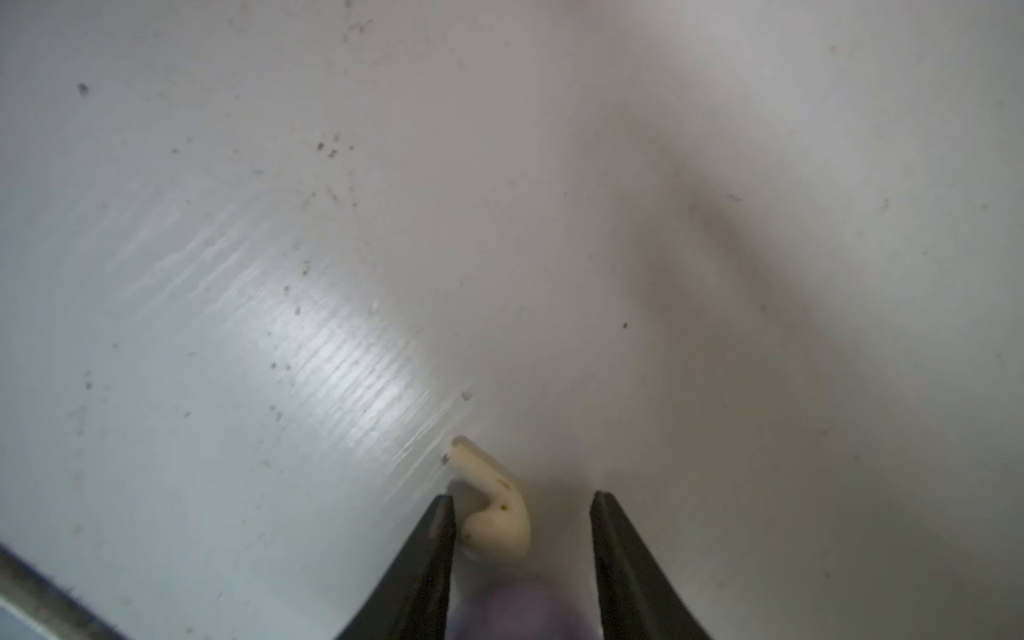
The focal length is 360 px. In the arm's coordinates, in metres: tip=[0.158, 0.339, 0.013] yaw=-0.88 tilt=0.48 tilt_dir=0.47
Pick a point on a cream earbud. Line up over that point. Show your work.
Cream earbud: at (496, 512)
Where the gripper would land: (520, 510)
Offset right in the image ~ -0.006 m
Offset up in the image ~ -0.001 m
Image right, in the arm's axes = (cos(yaw), sin(yaw)) = (cos(-0.88), sin(-0.88)) = (0.637, -0.771)
Image up, in the arm's axes = (-sin(yaw), cos(yaw)) = (0.771, 0.637)
Move = offset right * image right + offset up * image up = -0.006 * (0.637, -0.771) + (-0.001) * (0.771, 0.637) = (-0.005, 0.004) m
Target = tip + move = (0.158, 0.339) + (-0.005, 0.004) = (0.153, 0.343) m
Distance to move = sqrt((-0.005)**2 + 0.004**2) = 0.006 m
Lined up to begin with (within 0.02 m)? 0.006 < 0.02, so yes
